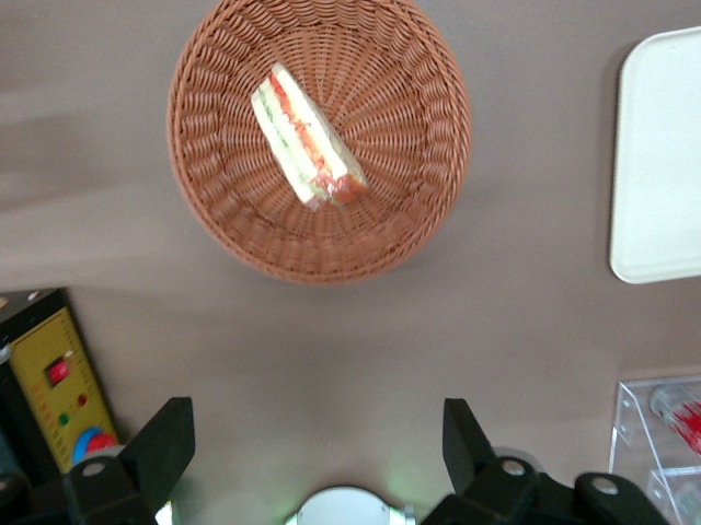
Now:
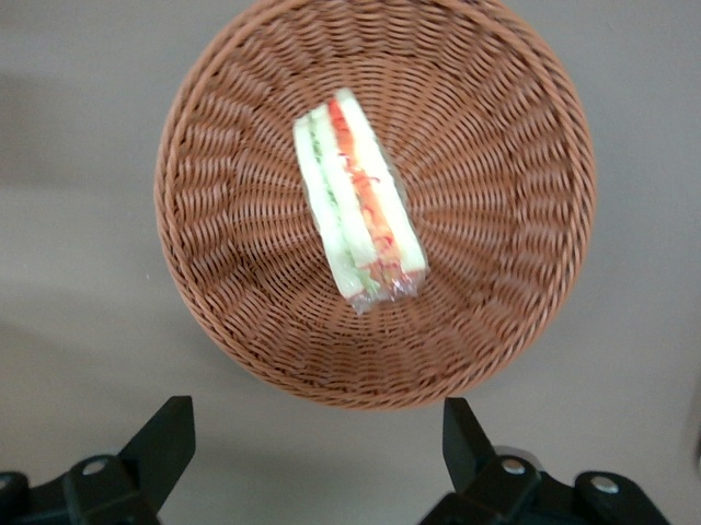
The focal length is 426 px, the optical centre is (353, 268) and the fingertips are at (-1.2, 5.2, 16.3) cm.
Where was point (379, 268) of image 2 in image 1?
[320, 179]
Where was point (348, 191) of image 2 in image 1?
[293, 137]
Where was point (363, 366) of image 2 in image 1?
[346, 254]
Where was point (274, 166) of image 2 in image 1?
[247, 131]
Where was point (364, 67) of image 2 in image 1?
[287, 42]
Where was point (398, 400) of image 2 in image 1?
[372, 269]
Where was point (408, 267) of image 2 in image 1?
[337, 175]
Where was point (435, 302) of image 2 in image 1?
[385, 197]
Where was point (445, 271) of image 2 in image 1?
[385, 173]
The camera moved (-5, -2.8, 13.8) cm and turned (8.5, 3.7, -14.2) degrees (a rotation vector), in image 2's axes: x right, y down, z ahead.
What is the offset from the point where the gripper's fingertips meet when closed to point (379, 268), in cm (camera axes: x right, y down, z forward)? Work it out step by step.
Match in image 1: (320, 179)
Lens distortion: small
Corrected for the turn = (320, 179) rotated by (-8.5, -3.7, 14.2) degrees = (308, 234)
Shift in x = 308 - 379 = -71 px
Pixels from centre = 308 - 353 = -45 px
Depth = (focal length * move right - pixels from centre * move ahead) / shift = (426 * (-5) - (-45) * 13.8) / (-71) = (-2130 - (-621)) / (-71) = -1509 / (-71) = 21.3 cm
Right of the camera = (x - centre x) * depth / focal length = (379 - 353) * 21.3 / 426 = 1.3 cm
Down from the camera = (y - centre y) * depth / focal length = (268 - 268) * 21.3 / 426 = 0.0 cm
From the fingertips = (right, down, depth) - fingertips = (1.3, 0.0, 21.3) - (-1.2, 5.2, 16.3) = (2.5, -5.2, 5.0) cm
Between the fingers? no
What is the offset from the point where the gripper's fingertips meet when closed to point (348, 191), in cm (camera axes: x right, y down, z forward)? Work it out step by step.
Match in image 1: (293, 137)
Lens distortion: small
Corrected for the turn = (293, 137) rotated by (-8.5, -3.7, 14.2) degrees = (293, 189)
Shift in x = 293 - 348 = -55 px
Pixels from centre = 293 - 353 = -60 px
Depth = (focal length * move right - pixels from centre * move ahead) / shift = (426 * (-5) - (-60) * 13.8) / (-55) = (-2130 - (-828)) / (-55) = -1302 / (-55) = 23.7 cm
Right of the camera = (x - centre x) * depth / focal length = (348 - 353) * 23.7 / 426 = -0.3 cm
Down from the camera = (y - centre y) * depth / focal length = (191 - 268) * 23.7 / 426 = -4.3 cm
From the fingertips = (right, down, depth) - fingertips = (-0.3, -4.3, 23.7) - (-1.2, 5.2, 16.3) = (0.9, -9.5, 7.4) cm
Between the fingers? no
